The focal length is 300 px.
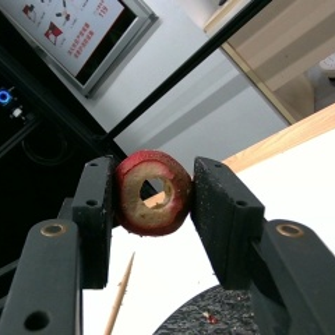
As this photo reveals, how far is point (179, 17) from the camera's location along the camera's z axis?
1397 mm

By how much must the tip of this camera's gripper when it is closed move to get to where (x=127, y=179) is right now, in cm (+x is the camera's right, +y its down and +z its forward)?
(-0.8, -0.4, -0.9)

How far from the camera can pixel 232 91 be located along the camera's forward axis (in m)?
1.571

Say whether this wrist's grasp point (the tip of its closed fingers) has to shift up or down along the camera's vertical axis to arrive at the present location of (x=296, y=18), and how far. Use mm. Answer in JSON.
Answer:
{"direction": "up", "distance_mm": 630}

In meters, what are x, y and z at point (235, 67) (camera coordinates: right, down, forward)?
(0.318, -0.479, 1.504)

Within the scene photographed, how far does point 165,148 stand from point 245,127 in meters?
0.491

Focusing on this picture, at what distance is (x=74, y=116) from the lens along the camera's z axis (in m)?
1.611

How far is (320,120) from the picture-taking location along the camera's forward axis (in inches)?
16.08

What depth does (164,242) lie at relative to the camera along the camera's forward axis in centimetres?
44.4

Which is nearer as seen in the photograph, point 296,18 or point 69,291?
point 69,291

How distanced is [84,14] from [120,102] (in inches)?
19.67

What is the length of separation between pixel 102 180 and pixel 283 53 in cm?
153.0

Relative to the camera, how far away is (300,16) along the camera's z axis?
52.30 inches

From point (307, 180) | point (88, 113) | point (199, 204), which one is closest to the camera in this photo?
point (199, 204)

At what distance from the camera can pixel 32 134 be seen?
1.546 metres

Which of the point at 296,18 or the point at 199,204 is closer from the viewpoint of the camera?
the point at 199,204

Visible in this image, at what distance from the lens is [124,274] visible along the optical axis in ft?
1.516

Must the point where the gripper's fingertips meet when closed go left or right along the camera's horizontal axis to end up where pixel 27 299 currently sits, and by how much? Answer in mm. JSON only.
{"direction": "left", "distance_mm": 18}

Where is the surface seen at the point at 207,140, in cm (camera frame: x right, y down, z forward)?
(22.0, -15.5, 177.5)

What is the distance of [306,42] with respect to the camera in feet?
4.538

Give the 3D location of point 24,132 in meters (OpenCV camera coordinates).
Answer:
(-0.743, -0.185, 1.490)

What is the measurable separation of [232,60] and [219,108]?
0.251 metres

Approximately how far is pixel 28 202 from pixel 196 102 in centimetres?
101.5

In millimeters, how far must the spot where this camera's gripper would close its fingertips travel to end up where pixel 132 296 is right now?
327

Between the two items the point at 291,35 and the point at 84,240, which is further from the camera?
the point at 291,35

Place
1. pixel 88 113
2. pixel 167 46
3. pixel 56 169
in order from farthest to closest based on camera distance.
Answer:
pixel 88 113 > pixel 56 169 > pixel 167 46

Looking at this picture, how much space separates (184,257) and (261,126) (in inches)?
54.26
